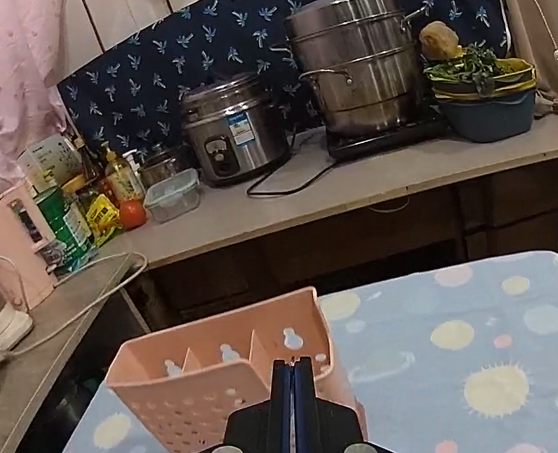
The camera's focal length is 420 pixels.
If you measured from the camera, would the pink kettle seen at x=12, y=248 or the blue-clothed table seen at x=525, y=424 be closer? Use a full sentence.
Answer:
Depth-wise, of the pink kettle seen at x=12, y=248 and the blue-clothed table seen at x=525, y=424, the nearer is the blue-clothed table.
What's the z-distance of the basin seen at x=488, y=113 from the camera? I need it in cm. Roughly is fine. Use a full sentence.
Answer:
The basin seen at x=488, y=113 sits 74 cm from the camera.
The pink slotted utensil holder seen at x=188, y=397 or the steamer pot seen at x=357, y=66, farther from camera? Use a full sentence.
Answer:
Of the two, the pink slotted utensil holder seen at x=188, y=397 and the steamer pot seen at x=357, y=66, the farther is the steamer pot.
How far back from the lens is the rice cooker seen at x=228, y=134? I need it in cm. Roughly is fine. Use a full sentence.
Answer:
Relative to the camera, the rice cooker seen at x=228, y=134 sits at a depth of 102 cm.
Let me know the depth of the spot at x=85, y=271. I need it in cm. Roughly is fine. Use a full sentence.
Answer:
The depth of the spot at x=85, y=271 is 86 cm.
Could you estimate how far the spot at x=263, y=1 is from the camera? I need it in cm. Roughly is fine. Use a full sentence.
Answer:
Along the camera's viewing axis, the spot at x=263, y=1 is 112 cm out.
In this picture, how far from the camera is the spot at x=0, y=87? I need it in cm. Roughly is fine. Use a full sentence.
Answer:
From where the picture was taken, the spot at x=0, y=87 is about 101 cm away.
